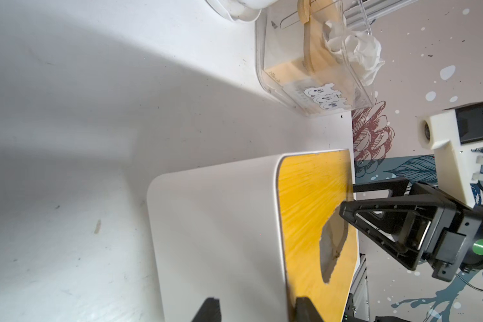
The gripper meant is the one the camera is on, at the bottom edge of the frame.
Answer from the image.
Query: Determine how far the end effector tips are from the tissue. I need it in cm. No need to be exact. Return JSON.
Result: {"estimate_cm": 26}
